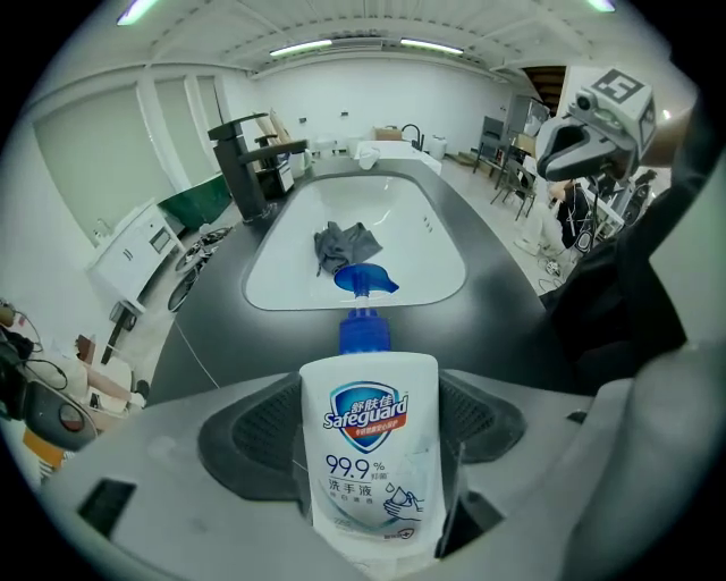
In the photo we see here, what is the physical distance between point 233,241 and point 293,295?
0.14 metres

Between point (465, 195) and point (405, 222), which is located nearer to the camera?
point (405, 222)

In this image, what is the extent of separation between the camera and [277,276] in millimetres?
261

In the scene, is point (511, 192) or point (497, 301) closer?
point (497, 301)

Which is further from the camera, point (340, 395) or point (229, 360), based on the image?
point (229, 360)

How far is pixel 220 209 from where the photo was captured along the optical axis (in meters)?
2.01

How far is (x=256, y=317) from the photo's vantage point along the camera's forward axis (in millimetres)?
164

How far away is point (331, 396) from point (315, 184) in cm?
51.8

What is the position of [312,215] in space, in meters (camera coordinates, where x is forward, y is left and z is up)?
(0.414, 0.140, 0.196)

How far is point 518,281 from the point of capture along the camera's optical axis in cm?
17.9

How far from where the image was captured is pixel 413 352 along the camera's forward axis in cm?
13.8

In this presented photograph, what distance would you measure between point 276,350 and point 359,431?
11.4cm

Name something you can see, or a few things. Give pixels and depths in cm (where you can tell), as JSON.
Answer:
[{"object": "blue pump", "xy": [364, 330]}, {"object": "white basin", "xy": [444, 255], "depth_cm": 24.8}, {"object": "white hand-soap bottle", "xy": [369, 465]}]

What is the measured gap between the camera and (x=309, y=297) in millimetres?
325

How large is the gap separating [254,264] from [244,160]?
6.84 inches

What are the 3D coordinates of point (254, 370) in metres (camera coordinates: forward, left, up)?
(0.130, 0.100, -0.072)

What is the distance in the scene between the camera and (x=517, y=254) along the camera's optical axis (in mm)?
1375

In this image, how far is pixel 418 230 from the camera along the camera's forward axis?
34.6cm
